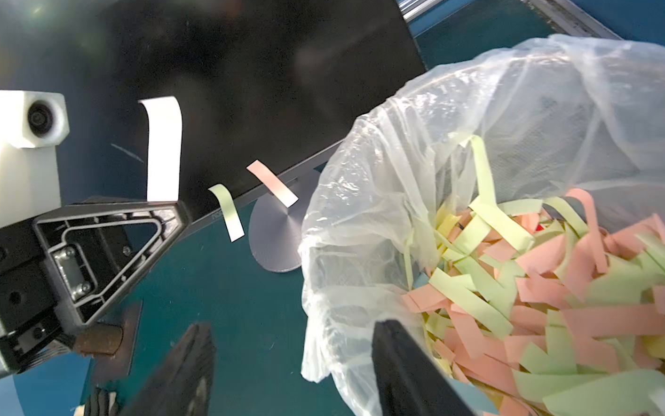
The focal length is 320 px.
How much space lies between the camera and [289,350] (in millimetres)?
521

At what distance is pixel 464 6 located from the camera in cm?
62.2

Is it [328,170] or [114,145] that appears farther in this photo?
[114,145]

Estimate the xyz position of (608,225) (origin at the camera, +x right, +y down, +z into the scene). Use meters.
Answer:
(0.229, 0.010, 0.309)

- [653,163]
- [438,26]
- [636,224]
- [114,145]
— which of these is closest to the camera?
[653,163]

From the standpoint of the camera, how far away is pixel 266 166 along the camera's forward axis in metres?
0.377

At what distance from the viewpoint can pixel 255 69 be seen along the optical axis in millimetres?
288

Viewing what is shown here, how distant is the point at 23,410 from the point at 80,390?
9.9cm

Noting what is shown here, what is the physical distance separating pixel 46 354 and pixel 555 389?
1.190 feet

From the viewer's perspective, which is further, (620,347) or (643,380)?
(620,347)

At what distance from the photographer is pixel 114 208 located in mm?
183

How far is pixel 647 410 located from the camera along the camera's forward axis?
24.0 centimetres

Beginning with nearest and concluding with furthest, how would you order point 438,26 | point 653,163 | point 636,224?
point 653,163 < point 636,224 < point 438,26

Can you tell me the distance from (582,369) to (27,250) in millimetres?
401

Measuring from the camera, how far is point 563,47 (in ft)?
0.672

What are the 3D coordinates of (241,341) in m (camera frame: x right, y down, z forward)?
(-0.164, 0.215, 0.568)

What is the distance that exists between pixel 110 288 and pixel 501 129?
306mm

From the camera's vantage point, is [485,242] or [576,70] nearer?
[576,70]

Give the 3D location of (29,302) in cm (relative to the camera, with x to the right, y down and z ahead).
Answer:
(-17.2, 5.1, 16.3)

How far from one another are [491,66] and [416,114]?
0.057 metres

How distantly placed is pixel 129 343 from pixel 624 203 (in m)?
0.841

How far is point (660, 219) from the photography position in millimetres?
252

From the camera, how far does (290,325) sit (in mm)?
535
